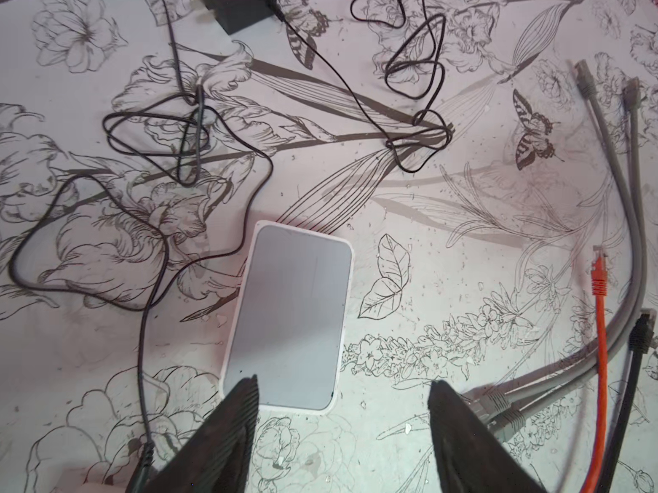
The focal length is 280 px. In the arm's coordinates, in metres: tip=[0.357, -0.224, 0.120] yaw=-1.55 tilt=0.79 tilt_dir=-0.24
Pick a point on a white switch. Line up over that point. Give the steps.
White switch: pixel (292, 321)
Where the gripper would land: (304, 366)
Error right in the picture ≈ -0.008 m
Error up in the picture ≈ 0.025 m
Picture right, in the arm's axes = (cos(yaw), sin(yaw)) = (cos(-1.55), sin(-1.55)) = (0.021, -1.000)
Picture up, in the arm's axes = (-sin(yaw), cos(yaw)) = (1.000, 0.021)
Move = error right × picture right + error up × picture up = -0.008 × (0.021, -1.000) + 0.025 × (1.000, 0.021) = (0.025, 0.009) m
Goal = tip + move = (0.357, -0.224) + (0.025, 0.009) = (0.382, -0.215) m
Length of the move = √(0.025² + 0.009²) = 0.027 m
Lined up before moving (within 0.02 m)? 0.027 ≥ 0.02, so no
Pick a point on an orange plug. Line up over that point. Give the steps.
Orange plug: pixel (597, 273)
Where the gripper would land: (304, 366)
Error right in the picture ≈ 0.262 m
Error up in the picture ≈ 0.064 m
Picture right, in the arm's axes = (cos(yaw), sin(yaw)) = (cos(-1.55), sin(-1.55)) = (0.021, -1.000)
Picture up, in the arm's axes = (-sin(yaw), cos(yaw)) = (1.000, 0.021)
Move = error right × picture right + error up × picture up = 0.262 × (0.021, -1.000) + 0.064 × (1.000, 0.021) = (0.070, -0.261) m
Goal = tip + move = (0.357, -0.224) + (0.070, -0.261) = (0.427, -0.485) m
Length of the move = √(0.070² + (-0.261)²) = 0.270 m
Lined up before moving (within 0.02 m)? 0.270 ≥ 0.02, so no
